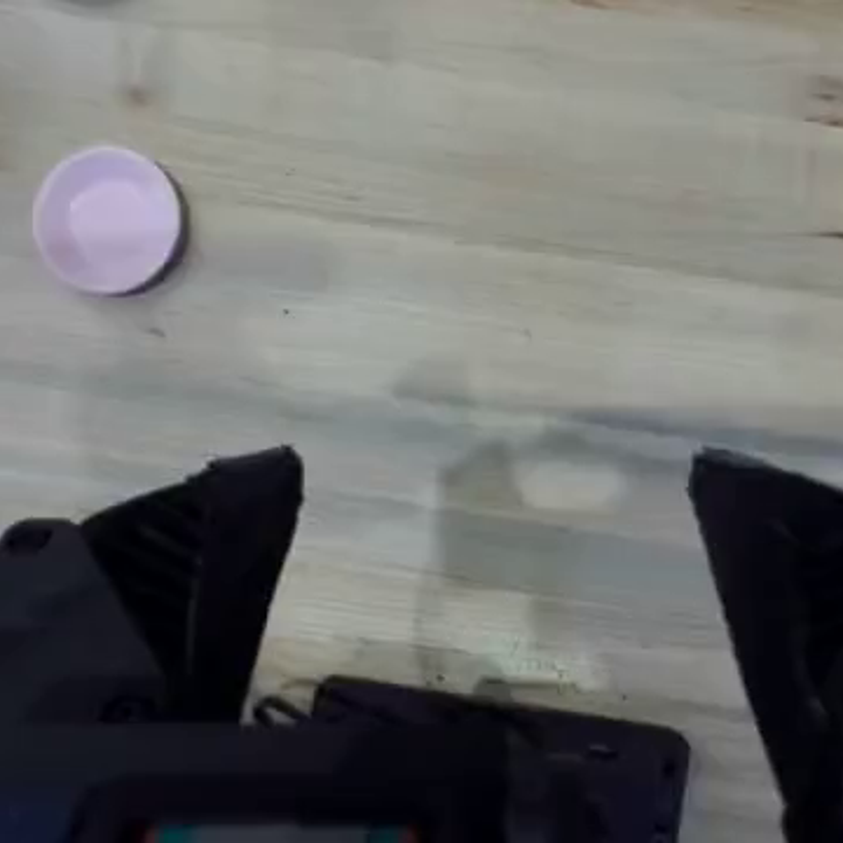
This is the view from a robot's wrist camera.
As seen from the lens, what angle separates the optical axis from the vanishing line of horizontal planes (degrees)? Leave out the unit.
84
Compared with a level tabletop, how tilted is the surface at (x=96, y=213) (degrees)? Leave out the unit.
3
